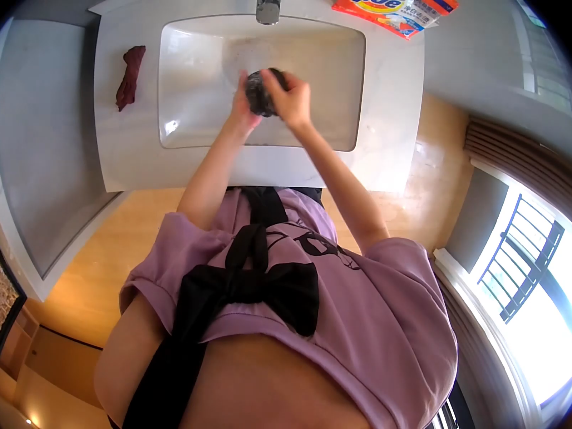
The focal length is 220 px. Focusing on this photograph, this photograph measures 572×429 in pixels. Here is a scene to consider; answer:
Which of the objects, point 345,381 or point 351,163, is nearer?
point 345,381

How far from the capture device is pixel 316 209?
1.682 feet

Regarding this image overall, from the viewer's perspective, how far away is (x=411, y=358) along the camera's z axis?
0.15 metres

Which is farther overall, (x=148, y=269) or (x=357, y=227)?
(x=357, y=227)

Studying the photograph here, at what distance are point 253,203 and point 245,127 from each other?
146 mm

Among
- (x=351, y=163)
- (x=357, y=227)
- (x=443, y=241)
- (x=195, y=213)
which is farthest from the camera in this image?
(x=443, y=241)

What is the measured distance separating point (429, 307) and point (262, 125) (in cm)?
50.2

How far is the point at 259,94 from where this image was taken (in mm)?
354

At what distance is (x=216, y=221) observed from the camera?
0.40 m

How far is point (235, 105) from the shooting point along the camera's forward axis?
1.191 ft

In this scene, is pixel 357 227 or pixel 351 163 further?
pixel 351 163

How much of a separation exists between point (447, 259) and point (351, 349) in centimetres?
221.3

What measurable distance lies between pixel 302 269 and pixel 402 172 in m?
0.47

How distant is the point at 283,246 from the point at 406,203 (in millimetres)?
1597

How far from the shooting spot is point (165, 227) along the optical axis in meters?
0.29

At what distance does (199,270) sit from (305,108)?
28.9 centimetres

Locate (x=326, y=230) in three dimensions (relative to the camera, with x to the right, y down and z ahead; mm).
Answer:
(85, 33, 460)

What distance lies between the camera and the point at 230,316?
0.546 ft

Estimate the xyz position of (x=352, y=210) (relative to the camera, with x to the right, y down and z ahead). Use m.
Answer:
(0.109, -0.008, 0.350)

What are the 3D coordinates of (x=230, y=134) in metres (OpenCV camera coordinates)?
(-0.093, -0.140, 0.356)

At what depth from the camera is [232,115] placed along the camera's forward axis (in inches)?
14.21

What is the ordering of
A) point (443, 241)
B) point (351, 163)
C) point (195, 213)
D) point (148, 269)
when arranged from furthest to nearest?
point (443, 241) > point (351, 163) > point (195, 213) > point (148, 269)

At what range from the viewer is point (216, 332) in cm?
15.1
